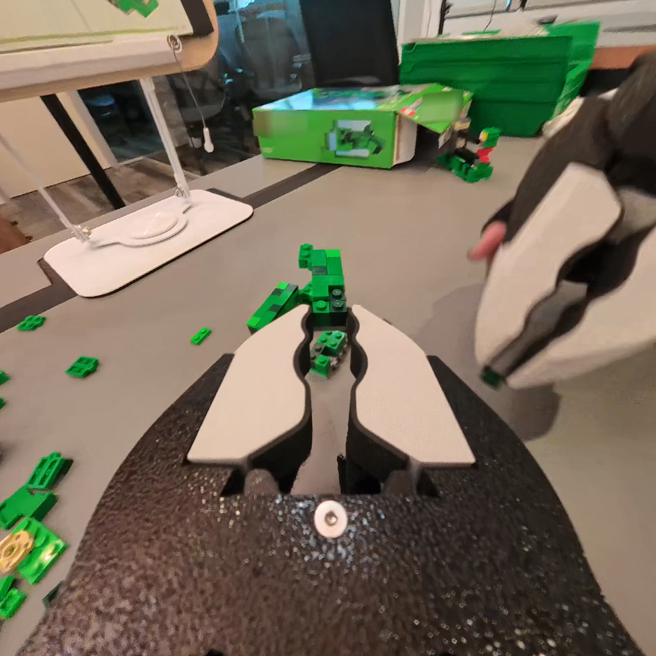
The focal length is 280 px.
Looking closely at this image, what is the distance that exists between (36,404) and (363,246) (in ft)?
1.003

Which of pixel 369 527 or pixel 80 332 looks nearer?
pixel 369 527

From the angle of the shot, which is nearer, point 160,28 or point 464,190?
point 160,28

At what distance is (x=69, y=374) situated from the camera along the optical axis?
0.210m

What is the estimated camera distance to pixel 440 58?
49.3 centimetres

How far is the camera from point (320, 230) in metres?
0.334

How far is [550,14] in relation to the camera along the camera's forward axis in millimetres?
2606

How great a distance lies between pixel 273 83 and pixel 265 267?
3598 millimetres

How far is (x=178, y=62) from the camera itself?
0.285 meters

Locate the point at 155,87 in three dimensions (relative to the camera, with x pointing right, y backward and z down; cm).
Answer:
(-171.8, -274.8, -240.4)

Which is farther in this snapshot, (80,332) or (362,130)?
(362,130)

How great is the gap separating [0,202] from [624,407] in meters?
3.976

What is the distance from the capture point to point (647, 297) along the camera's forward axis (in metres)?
0.102

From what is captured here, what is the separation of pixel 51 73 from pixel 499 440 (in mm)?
387

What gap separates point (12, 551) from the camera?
0.136 m

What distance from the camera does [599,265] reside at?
13.4 cm

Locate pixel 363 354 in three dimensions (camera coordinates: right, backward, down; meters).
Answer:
(0.012, -0.095, 0.009)

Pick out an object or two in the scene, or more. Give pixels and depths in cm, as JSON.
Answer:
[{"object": "green lego assembly", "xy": [325, 273], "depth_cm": 14.1}, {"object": "green box", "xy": [337, 138], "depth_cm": 44.5}, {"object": "smaller green sub-assembly", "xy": [328, 352], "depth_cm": 19.6}, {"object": "grey table", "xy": [390, 227], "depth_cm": 32.4}, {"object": "small built model", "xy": [469, 160], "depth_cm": 39.1}, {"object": "brick", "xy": [492, 378], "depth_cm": 12.7}]
